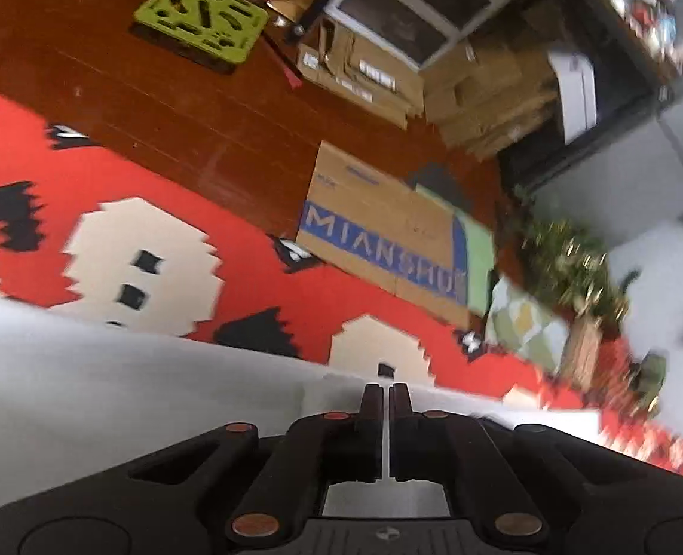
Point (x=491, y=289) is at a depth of 1.183 metres.
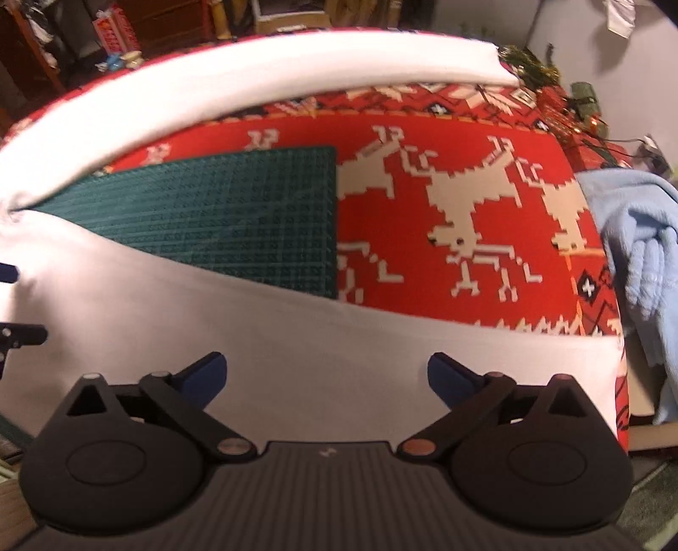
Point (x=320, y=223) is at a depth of 0.228 metres.
